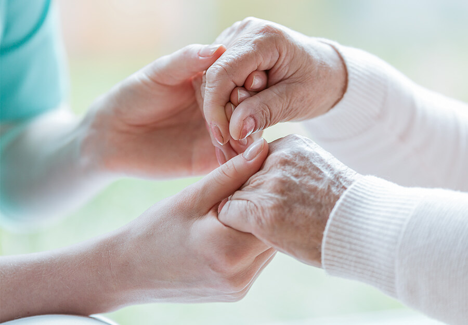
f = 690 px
Give me the range from the camera to the ribbed sweater cuff at (367, 232). Tell me briefly.
Answer: The range from the camera to the ribbed sweater cuff at (367, 232) is 49.8 centimeters.
